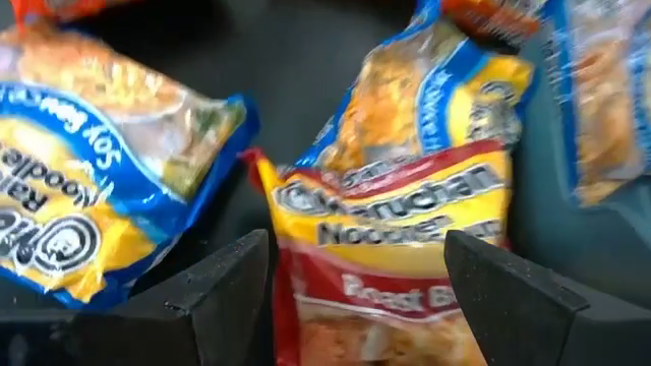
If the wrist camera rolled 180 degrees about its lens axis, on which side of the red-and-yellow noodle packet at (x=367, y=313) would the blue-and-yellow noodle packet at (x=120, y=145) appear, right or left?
right
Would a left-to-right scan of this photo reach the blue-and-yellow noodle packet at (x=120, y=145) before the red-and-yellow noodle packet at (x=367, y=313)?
yes
